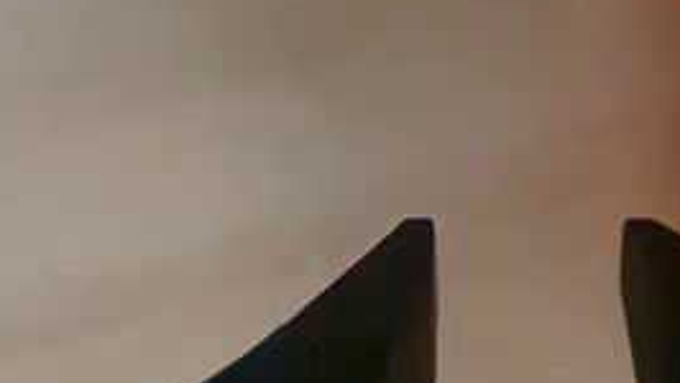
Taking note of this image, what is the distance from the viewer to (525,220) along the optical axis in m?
0.187

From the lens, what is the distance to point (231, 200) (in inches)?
7.01

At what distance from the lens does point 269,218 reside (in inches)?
7.12

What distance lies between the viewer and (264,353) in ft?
0.235

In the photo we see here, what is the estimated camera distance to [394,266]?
0.295 feet

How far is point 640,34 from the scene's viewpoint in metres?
0.166

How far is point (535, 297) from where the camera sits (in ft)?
0.648

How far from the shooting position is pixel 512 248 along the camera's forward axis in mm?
190

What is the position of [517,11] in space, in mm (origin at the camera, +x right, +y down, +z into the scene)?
(36, -36, 162)

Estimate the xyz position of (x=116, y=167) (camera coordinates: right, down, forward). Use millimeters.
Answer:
(-43, -5, 172)

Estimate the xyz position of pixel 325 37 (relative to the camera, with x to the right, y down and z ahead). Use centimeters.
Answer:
(-0.2, -3.0, 16.3)

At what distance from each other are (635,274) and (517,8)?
0.080m

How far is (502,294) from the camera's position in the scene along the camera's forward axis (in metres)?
0.197

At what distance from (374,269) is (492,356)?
125mm
